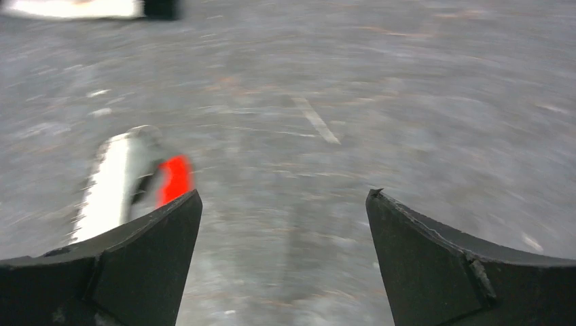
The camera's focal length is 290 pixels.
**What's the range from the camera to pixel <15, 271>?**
The camera is 0.048 m from pixel <15, 271>.

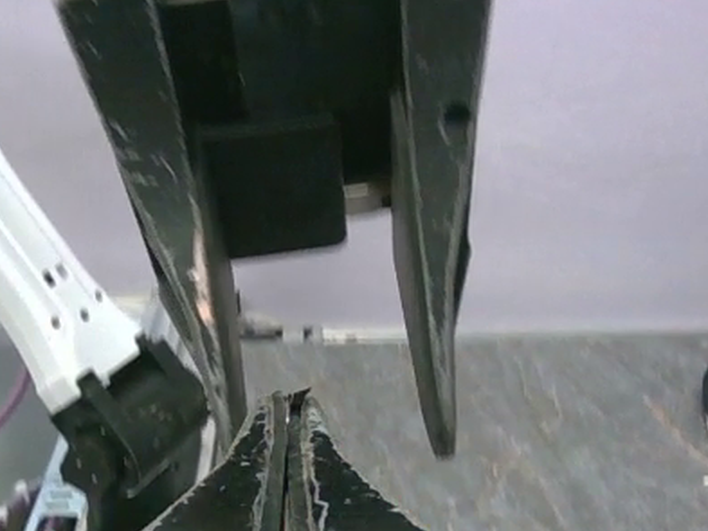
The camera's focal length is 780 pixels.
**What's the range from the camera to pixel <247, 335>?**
The camera is 0.770 m from pixel <247, 335>.

